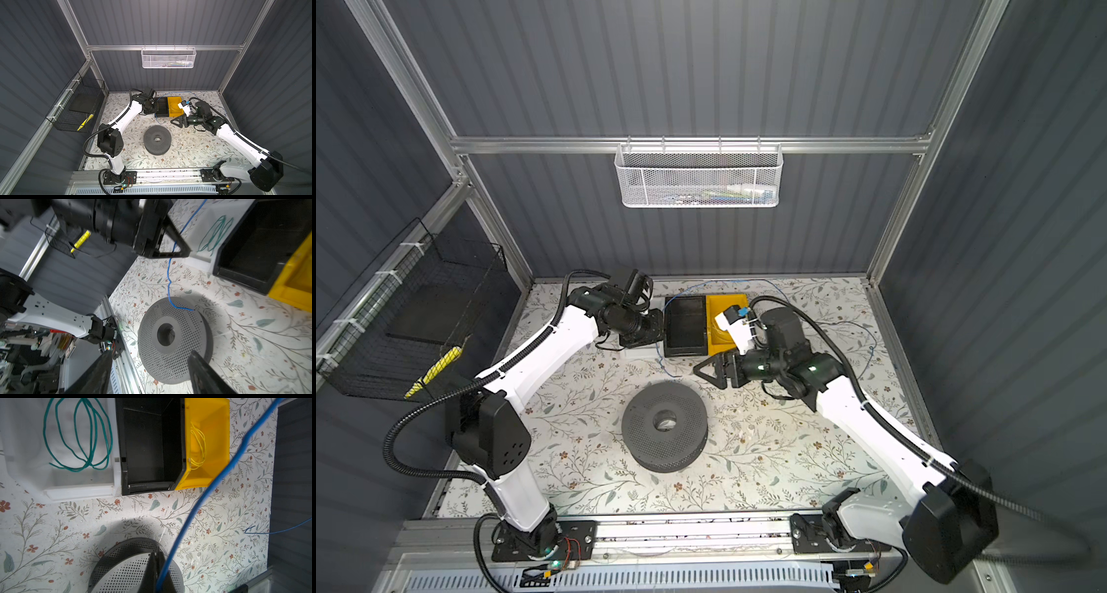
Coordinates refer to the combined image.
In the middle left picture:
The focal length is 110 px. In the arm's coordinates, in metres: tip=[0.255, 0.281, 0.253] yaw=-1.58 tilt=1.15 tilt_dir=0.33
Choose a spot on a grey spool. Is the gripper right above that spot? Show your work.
Grey spool: at (185, 327)
Spot straight below the gripper: (210, 363)
Gap right in the picture: about -0.022 m
Gap up in the picture: about 0.069 m
Picture right, in the arm's axes = (cos(yaw), sin(yaw)) = (cos(-1.58), sin(-1.58)) = (-0.009, -1.000)
Picture up, in the arm's axes = (-sin(yaw), cos(yaw)) = (1.000, -0.009)
Move = gap right * picture right + gap up * picture up = -0.022 * (-0.009, -1.000) + 0.069 * (1.000, -0.009) = (0.069, 0.021) m
New position = tip + move = (0.255, 0.281) + (0.069, 0.021) = (0.324, 0.302) m
Length of the move = sqrt(0.069^2 + 0.021^2) = 0.072 m
Lined up (within 0.02 m)? 0.072 >= 0.02, so no
